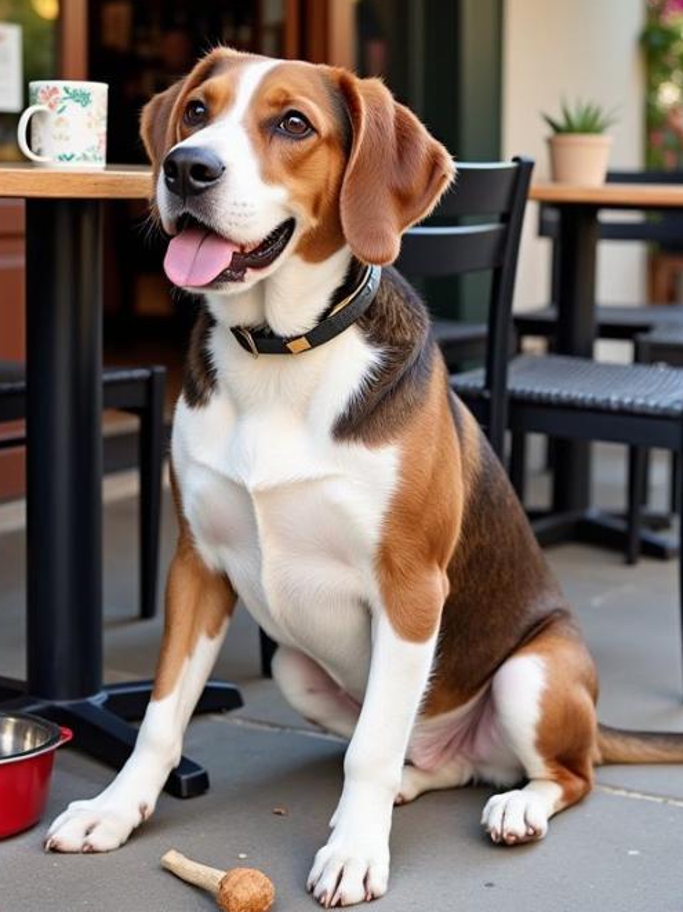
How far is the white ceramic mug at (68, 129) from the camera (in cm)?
291.4
